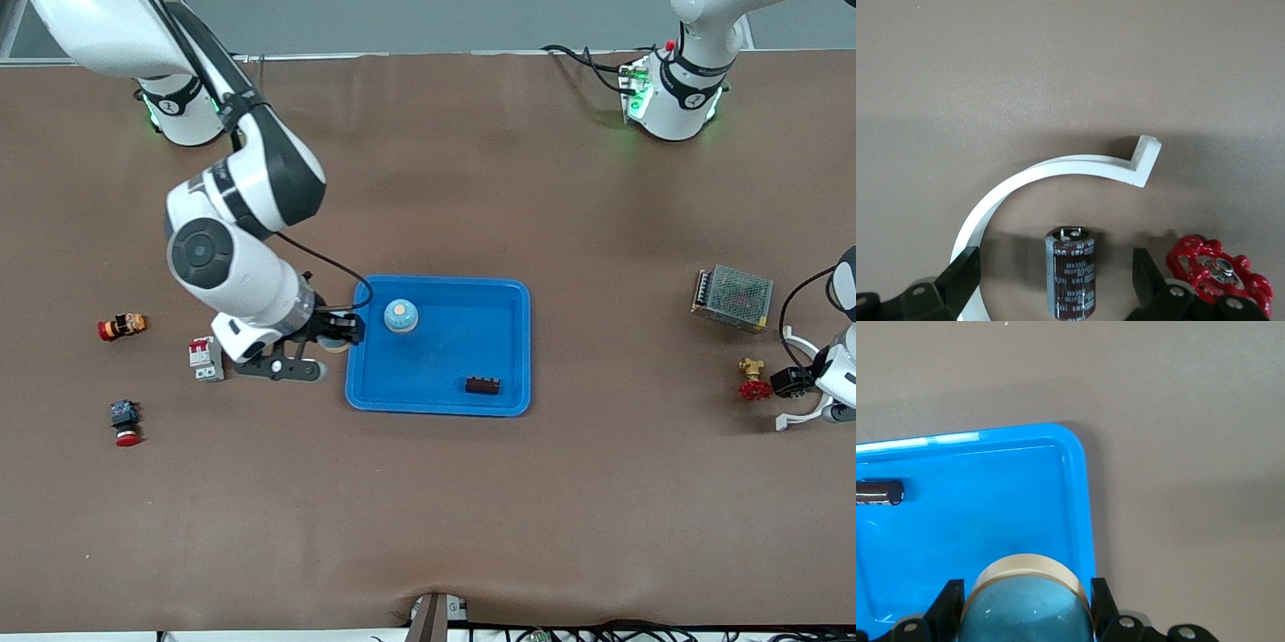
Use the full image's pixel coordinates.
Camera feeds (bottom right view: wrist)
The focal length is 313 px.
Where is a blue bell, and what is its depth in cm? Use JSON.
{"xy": [1026, 630], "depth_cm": 11.6}
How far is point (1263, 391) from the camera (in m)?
0.281
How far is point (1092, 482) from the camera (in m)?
0.328
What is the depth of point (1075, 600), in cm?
13.1
